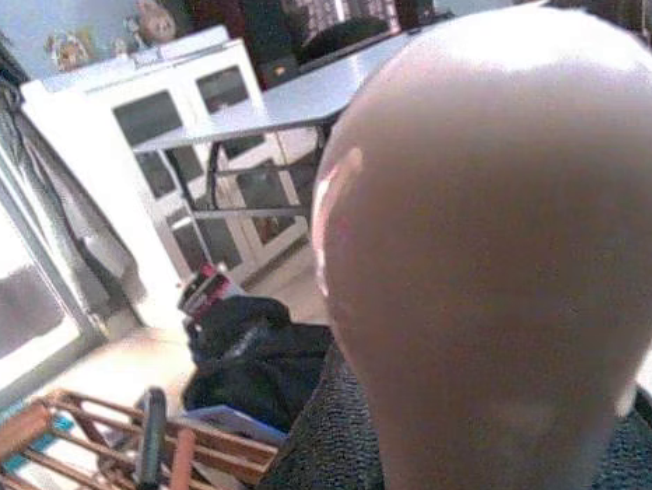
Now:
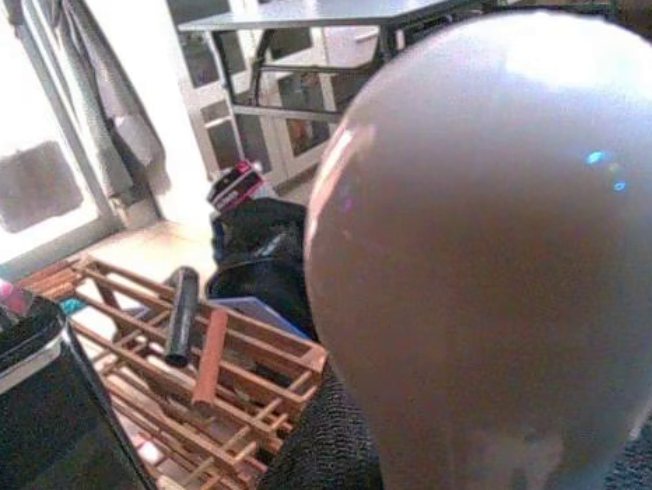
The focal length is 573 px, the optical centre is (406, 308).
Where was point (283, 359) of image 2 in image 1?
[250, 470]
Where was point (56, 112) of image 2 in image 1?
[28, 241]
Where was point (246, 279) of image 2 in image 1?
[219, 385]
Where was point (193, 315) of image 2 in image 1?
[162, 438]
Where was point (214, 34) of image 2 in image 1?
[167, 152]
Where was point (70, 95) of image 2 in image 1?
[39, 223]
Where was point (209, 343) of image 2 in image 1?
[178, 465]
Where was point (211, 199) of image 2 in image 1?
[182, 305]
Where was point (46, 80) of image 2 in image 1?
[15, 213]
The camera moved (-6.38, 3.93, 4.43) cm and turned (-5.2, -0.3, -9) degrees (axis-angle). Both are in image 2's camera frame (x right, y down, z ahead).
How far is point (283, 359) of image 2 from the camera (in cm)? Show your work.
In image 1: (250, 470)
Lens distortion: small
Corrected for the turn = (250, 470) rotated by (5.2, 0.3, 9) degrees = (237, 390)
Shift in x = 237 − 283 = -46 px
Pixels from centre = 237 − 406 = -169 px
Depth = (focal length × move right − pixels from centre × move ahead) / shift = (573 × (-6.38) − (-169) × 4.43) / (-46) = (-3655.74 − (-748.67)) / (-46) = -2907.07 / (-46) = 63.2 cm
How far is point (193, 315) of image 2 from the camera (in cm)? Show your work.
In image 1: (162, 438)
Lens distortion: small
Corrected for the turn = (162, 438) rotated by (5.2, 0.3, 9) degrees = (156, 346)
Shift in x = 156 − 193 = -37 px
Pixels from centre = 156 − 406 = -250 px
Depth = (focal length × move right − pixels from centre × move ahead) / shift = (573 × (-6.38) − (-250) × 4.43) / (-37) = (-3655.74 − (-1107.5)) / (-37) = -2548.24 / (-37) = 68.9 cm
